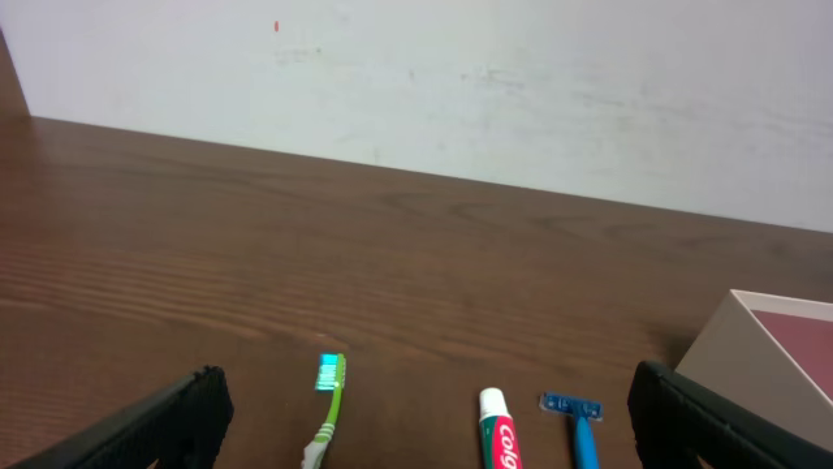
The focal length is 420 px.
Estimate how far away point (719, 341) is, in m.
0.288
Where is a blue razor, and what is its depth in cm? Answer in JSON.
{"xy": [586, 409], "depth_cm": 29.3}
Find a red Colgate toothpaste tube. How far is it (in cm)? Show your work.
Pixel: (499, 435)
Edge pixels: (481, 431), (513, 427)
Apparent size = sqrt((513 - 481)^2 + (431 - 427)^2) = 32 px
True size: about 2.0 cm
Depth = focal length * true size / apparent size = 420 * 2.0 / 32 = 26.2 cm
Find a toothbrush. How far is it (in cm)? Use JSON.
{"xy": [333, 362], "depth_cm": 29.6}
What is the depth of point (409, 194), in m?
0.541
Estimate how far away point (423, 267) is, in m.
0.417
